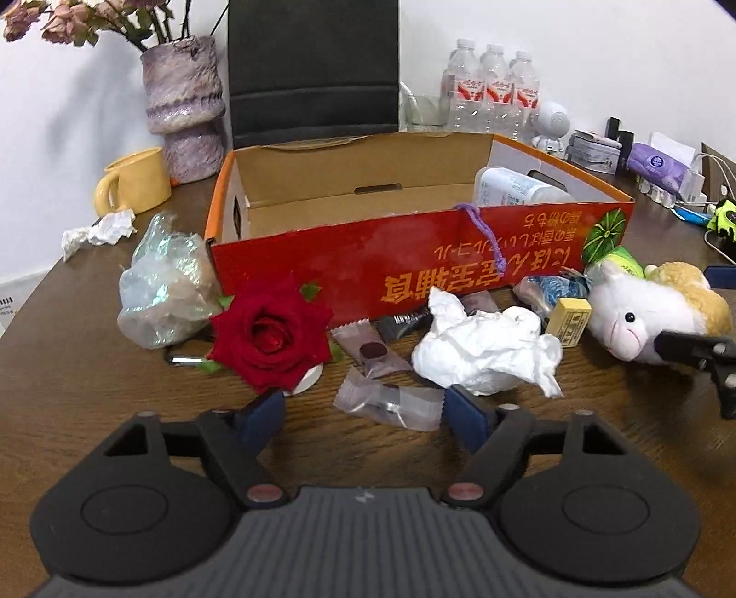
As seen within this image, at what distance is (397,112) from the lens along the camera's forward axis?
462 mm

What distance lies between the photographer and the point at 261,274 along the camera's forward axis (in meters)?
0.169

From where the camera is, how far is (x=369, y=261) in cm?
18.4

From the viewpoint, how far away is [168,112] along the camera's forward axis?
38.8cm

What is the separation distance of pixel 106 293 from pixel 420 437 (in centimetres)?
28.7

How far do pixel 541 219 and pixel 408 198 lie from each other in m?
0.200

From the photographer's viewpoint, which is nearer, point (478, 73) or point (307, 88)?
point (307, 88)

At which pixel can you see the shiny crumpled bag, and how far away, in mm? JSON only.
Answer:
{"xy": [161, 290], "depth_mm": 157}

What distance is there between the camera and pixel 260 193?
356mm

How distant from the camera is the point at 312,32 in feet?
1.217

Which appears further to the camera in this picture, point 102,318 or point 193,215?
point 193,215

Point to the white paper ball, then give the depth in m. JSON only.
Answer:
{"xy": [488, 350], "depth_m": 0.153}

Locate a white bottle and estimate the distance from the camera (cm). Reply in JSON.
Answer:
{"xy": [515, 191], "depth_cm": 24.1}

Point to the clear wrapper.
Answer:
(391,405)

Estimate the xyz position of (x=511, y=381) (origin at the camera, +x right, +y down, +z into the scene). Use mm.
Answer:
(71, 35, 154)

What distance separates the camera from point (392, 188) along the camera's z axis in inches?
15.55

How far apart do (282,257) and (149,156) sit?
36.9cm

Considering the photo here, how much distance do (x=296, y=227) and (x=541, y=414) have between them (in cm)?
26.5

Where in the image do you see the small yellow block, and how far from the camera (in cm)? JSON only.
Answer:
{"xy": [571, 320], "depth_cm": 17.8}

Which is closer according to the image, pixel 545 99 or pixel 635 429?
pixel 635 429

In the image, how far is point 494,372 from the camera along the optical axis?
0.151 meters

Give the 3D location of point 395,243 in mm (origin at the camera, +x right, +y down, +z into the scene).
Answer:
(16, -35, 181)

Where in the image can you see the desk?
(69, 382)
